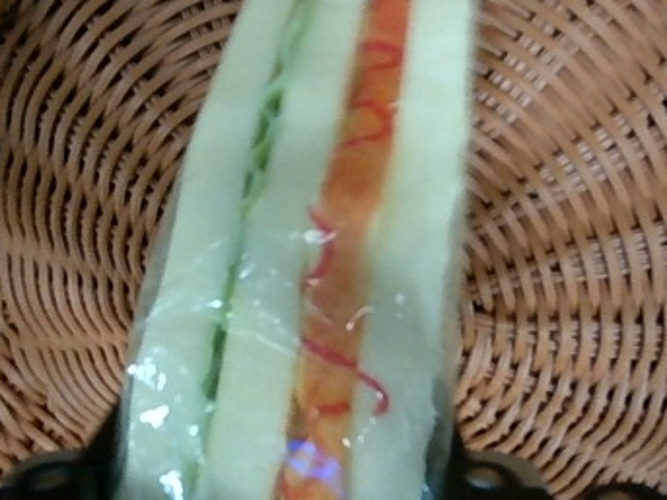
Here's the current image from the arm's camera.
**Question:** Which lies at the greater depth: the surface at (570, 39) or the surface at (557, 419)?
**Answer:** the surface at (557, 419)

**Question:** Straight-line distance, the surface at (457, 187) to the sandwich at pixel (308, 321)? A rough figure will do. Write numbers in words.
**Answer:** thirty-four millimetres

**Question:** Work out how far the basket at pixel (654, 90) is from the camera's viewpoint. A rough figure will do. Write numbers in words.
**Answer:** one hundred sixty millimetres

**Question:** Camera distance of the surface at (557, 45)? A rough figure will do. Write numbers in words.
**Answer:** one hundred sixty millimetres

